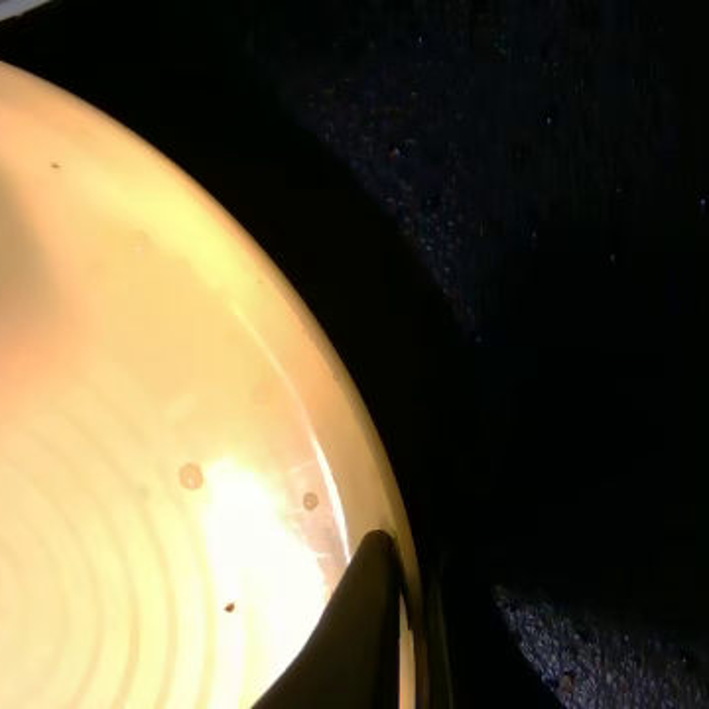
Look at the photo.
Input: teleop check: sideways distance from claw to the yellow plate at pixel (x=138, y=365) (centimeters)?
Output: 4 cm to the left.
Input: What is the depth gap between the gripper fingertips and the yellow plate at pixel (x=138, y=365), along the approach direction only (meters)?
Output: 0.02 m.
